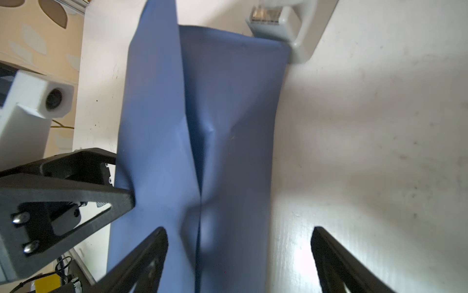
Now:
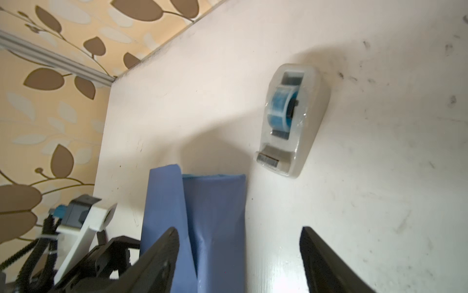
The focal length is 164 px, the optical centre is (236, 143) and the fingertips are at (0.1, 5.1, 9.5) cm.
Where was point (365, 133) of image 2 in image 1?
out of view
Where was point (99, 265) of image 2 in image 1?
[52, 172]
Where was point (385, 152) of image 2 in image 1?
out of view
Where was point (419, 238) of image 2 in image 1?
out of view
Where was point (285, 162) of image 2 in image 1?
[293, 11]
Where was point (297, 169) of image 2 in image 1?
[311, 38]
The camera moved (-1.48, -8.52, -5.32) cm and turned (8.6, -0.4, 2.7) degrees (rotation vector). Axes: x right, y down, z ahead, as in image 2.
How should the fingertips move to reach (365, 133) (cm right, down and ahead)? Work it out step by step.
Same point in image 1: out of view, so can't triangulate
Estimated depth ≈ 17.1 cm
Right of the camera = (x - centre x) × depth / focal length = (365 - 236) × 17.1 / 164 = 13.5 cm
Down from the camera = (y - centre y) × depth / focal length = (133 - 143) × 17.1 / 164 = -1.0 cm
Offset = (right, down, depth) - fingertips = (13.5, -1.0, 17.1) - (0.1, 5.1, 9.5) = (13.4, -6.1, 7.6) cm
Between the fingers? no
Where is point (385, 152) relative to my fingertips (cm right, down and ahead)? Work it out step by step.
Same point in image 1: out of view, so can't triangulate
Estimated depth ≈ 15.9 cm
Right of the camera = (x - centre x) × depth / focal length = (385 - 236) × 15.9 / 164 = 14.4 cm
Down from the camera = (y - centre y) × depth / focal length = (152 - 143) × 15.9 / 164 = 0.9 cm
Offset = (right, down, depth) - fingertips = (14.4, 0.9, 15.9) - (0.1, 5.1, 9.5) = (14.3, -4.2, 6.4) cm
Between the fingers? no
